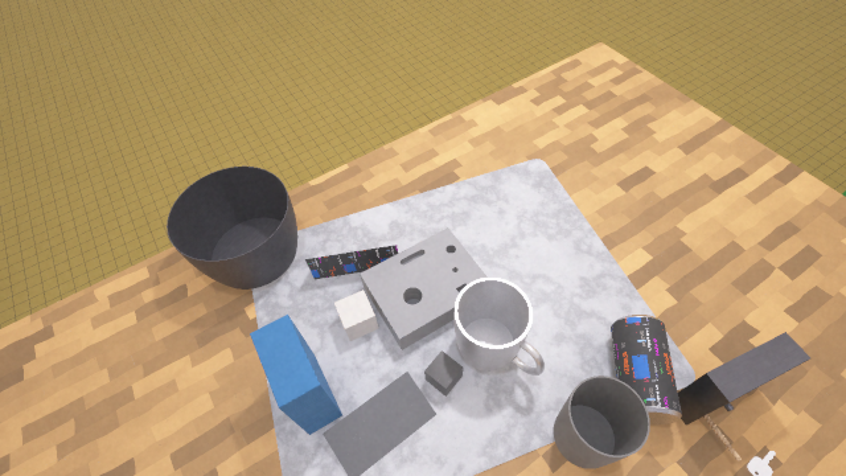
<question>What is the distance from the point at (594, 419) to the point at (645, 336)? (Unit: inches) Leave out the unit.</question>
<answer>4.8</answer>
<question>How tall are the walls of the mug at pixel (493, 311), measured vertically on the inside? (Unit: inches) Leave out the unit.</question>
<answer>3.9</answer>
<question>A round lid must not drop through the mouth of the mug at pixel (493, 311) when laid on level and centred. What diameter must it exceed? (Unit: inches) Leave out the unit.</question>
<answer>3.4</answer>
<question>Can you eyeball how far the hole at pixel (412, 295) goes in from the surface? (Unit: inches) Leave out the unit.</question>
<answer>1.4</answer>
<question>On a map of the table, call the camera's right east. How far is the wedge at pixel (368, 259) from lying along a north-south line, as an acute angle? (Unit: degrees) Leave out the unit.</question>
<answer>84</answer>
